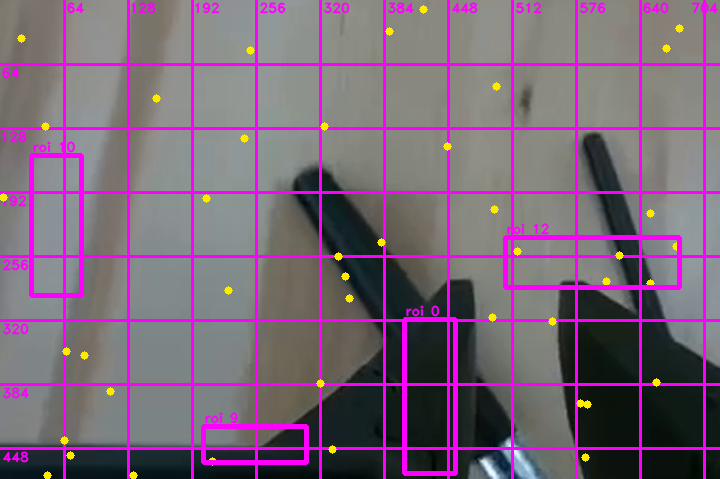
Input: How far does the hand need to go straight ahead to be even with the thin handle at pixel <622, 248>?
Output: 0.038 m
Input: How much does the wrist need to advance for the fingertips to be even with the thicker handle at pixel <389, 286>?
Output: 0.031 m
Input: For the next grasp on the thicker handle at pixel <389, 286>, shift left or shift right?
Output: Left
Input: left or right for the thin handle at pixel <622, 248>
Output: Right
